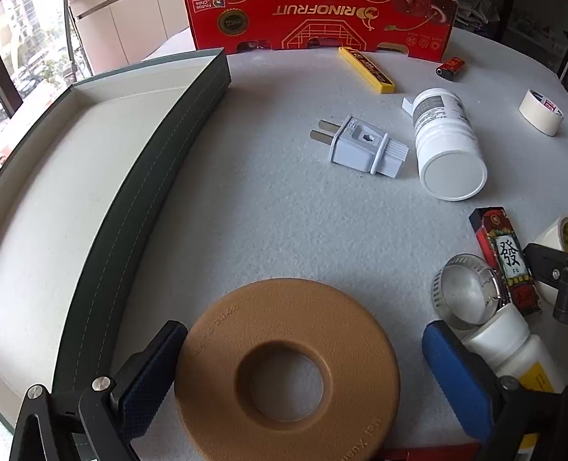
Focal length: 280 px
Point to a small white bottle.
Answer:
x=515, y=361
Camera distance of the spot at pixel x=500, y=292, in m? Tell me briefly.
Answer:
The spot at pixel x=500, y=292 sits about 0.098 m away.
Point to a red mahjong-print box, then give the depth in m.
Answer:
x=508, y=260, 0.107 m
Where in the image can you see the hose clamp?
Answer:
x=470, y=292
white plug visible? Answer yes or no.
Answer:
Yes.
